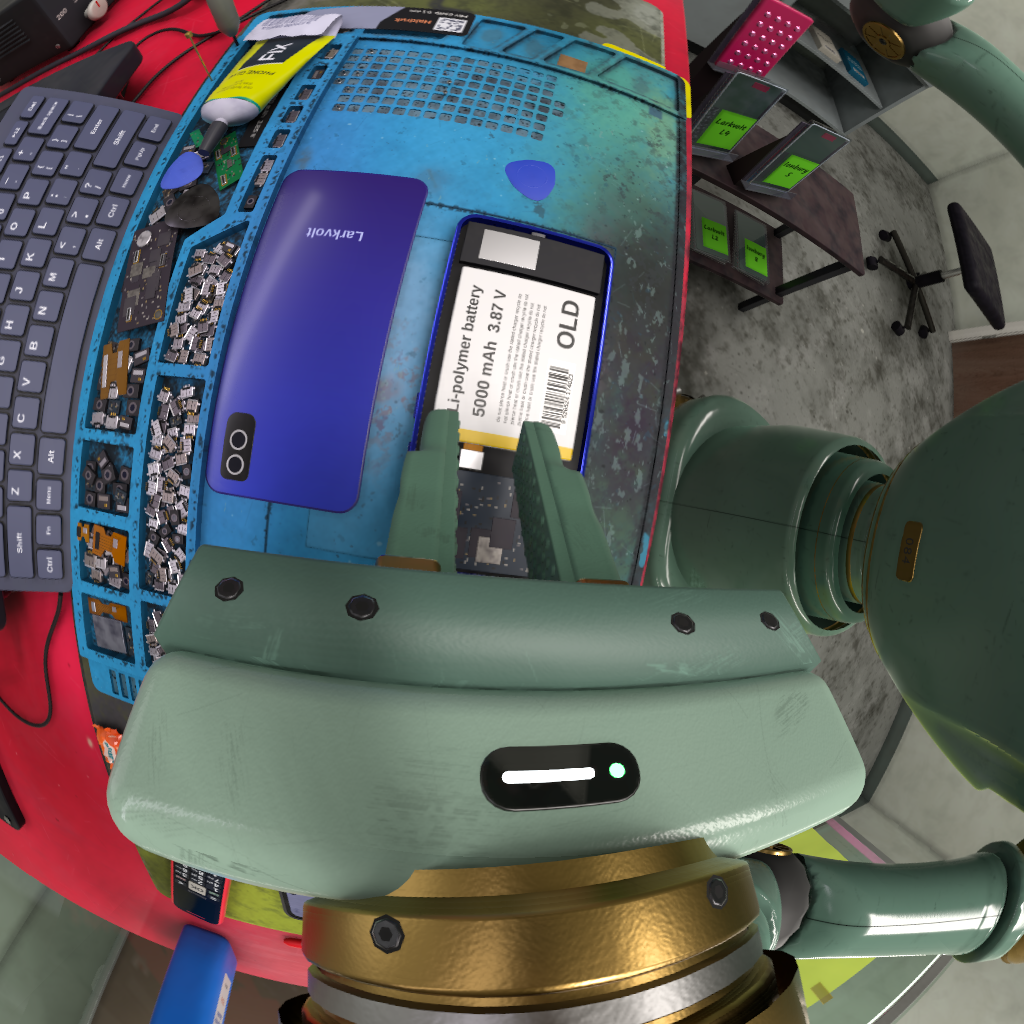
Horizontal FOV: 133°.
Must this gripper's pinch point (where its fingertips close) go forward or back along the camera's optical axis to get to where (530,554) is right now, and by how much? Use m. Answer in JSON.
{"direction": "back", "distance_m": 0.036}

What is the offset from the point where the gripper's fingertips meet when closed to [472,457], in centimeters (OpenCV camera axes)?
(-0.8, 0.2, 3.2)

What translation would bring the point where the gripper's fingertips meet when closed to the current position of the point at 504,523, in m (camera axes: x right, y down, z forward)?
(0.006, 0.030, 0.038)

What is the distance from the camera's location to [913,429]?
1.247 m

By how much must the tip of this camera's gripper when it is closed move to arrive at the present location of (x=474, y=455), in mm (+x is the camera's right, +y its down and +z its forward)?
(-7, 1, 32)

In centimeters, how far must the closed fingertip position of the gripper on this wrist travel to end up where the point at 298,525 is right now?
9.4

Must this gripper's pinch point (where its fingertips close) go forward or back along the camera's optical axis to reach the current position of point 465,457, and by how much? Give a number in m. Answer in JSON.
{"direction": "forward", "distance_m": 0.031}

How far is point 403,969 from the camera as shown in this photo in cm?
2.2

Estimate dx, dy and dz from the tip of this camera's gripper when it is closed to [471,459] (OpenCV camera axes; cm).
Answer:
(-0.8, 0.3, 3.2)

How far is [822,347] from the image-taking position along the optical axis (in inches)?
43.34

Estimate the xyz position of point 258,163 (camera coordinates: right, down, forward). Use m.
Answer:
(-0.126, -0.173, 0.144)

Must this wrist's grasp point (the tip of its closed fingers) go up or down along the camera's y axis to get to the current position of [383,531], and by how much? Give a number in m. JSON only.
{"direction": "down", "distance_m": 0.033}

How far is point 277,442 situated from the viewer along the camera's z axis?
170 millimetres

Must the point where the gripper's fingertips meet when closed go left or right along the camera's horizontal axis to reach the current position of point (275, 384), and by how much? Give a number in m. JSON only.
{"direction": "left", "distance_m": 0.094}

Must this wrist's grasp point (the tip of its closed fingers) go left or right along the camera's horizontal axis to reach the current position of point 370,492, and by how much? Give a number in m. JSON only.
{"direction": "left", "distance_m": 0.052}

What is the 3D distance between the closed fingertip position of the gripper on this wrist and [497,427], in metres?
0.033

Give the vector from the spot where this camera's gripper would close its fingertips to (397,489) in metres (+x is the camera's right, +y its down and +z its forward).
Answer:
(-0.040, 0.015, 0.034)
